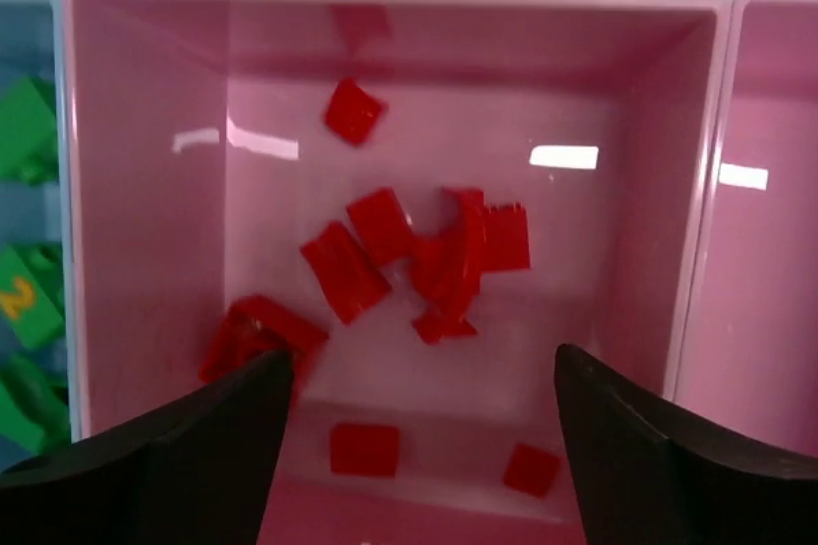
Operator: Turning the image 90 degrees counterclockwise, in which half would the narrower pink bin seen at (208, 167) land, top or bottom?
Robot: bottom
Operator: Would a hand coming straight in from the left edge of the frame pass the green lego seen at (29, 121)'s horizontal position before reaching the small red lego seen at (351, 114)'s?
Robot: yes
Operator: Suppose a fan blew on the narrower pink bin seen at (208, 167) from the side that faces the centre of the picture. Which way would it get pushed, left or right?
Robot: left
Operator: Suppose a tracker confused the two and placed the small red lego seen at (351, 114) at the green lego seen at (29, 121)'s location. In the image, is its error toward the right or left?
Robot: left
